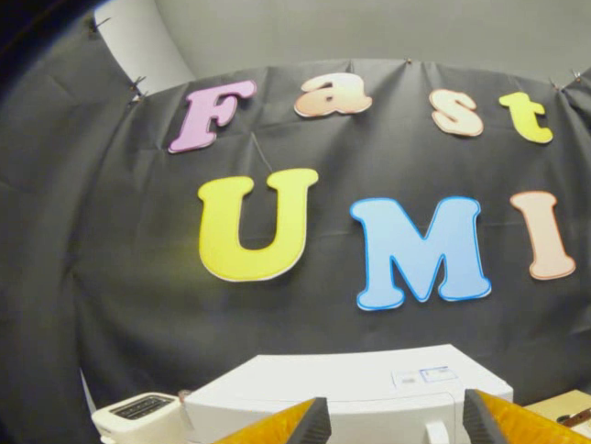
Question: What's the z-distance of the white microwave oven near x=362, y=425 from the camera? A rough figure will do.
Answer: About 10 in.

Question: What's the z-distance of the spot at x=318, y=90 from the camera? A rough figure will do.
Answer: About 39 in.

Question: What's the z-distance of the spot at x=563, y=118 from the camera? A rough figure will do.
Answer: About 31 in.

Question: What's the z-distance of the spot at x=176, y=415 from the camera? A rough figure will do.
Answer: About 17 in.

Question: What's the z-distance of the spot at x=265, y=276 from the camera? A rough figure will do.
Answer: About 28 in.

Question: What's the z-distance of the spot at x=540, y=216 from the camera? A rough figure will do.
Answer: About 26 in.

